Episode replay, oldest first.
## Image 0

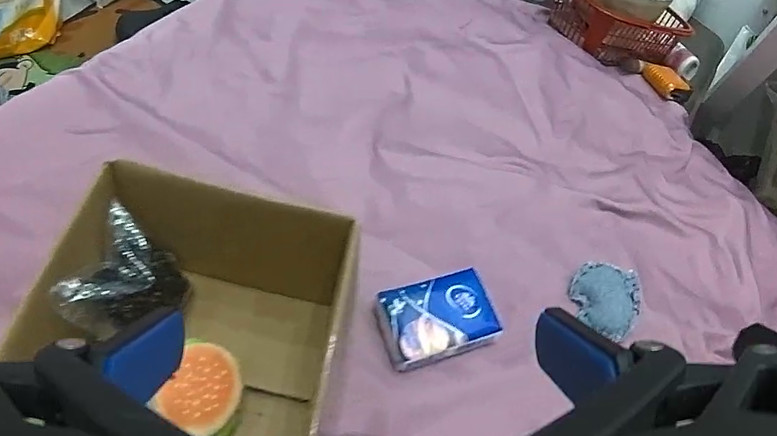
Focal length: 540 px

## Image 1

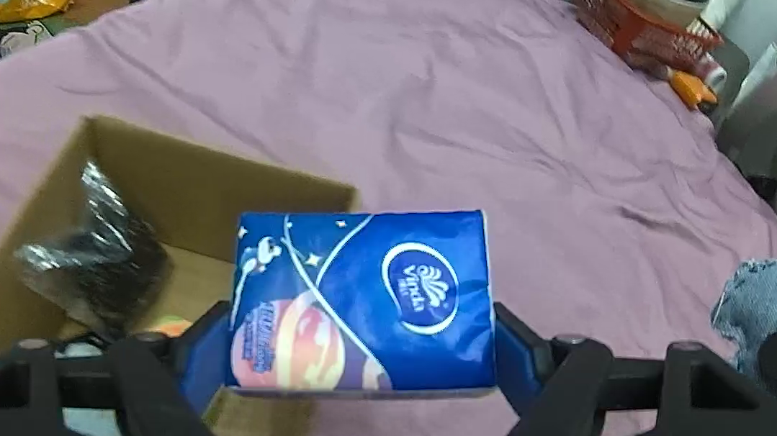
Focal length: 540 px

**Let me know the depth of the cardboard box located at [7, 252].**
Around 20.4 cm

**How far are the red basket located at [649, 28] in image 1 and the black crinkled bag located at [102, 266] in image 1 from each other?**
Around 60.1 cm

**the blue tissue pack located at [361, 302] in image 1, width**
Around 4.5 cm

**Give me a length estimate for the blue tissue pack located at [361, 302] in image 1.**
Around 6.5 cm

